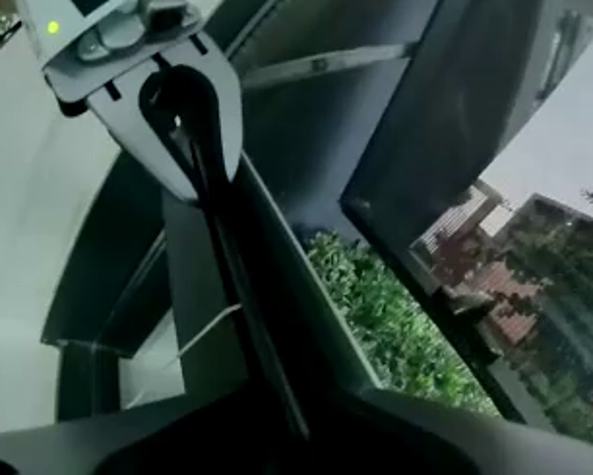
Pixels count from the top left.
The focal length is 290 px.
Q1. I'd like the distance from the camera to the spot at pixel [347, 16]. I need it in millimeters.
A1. ~379 mm

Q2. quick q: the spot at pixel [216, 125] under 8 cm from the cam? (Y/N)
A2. N

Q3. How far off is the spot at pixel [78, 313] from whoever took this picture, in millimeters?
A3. ~575 mm

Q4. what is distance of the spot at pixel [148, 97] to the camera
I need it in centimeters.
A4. ~16.9 cm

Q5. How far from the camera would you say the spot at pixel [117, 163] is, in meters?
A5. ~0.435 m

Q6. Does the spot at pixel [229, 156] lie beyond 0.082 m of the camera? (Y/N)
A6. Y

